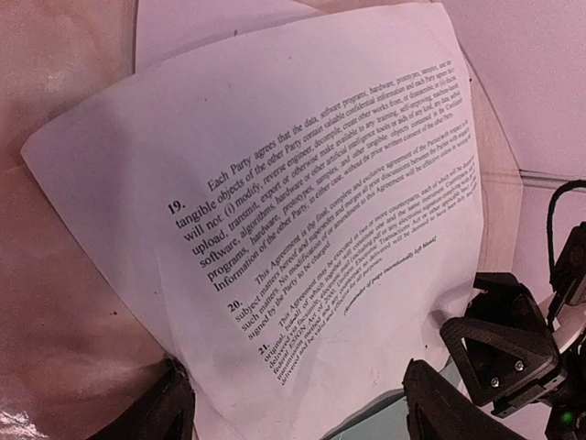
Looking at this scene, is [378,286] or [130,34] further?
[378,286]

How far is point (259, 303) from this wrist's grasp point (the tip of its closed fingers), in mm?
30

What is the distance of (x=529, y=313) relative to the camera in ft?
0.604

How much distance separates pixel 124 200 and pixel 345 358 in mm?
128

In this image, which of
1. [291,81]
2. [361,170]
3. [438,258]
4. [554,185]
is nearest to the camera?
[291,81]

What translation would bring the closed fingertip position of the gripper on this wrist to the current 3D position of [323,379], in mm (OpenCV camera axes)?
(13, 25, 48)

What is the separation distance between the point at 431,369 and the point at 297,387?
6.9 cm

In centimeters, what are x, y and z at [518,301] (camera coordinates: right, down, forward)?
(16.8, 6.0, 19.7)

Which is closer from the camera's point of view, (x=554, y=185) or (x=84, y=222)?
(x=84, y=222)

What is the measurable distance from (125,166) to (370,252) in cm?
11.3

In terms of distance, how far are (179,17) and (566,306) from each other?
27.5 cm

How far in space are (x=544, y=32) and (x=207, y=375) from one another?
0.354 metres

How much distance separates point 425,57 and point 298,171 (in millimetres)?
117

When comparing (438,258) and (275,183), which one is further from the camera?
(438,258)

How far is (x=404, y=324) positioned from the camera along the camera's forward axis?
0.186m

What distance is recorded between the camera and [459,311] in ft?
0.698

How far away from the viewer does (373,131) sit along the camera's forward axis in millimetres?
139

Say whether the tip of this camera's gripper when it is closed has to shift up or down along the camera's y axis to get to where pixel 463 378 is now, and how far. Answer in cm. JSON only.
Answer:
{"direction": "down", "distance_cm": 5.7}

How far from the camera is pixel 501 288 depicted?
0.210 metres

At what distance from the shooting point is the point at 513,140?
1.491ft

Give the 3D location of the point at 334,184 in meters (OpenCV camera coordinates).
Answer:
(0.016, -0.014, 0.127)

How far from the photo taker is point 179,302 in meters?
0.090

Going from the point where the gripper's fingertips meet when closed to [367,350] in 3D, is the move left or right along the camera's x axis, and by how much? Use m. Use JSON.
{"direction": "right", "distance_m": 0.039}

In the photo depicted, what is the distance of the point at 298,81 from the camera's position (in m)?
0.108

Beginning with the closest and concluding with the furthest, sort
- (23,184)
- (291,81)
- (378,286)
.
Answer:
1. (23,184)
2. (291,81)
3. (378,286)

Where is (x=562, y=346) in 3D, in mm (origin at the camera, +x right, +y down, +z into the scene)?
(194, 90, 164)

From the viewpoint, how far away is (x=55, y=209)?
64 mm
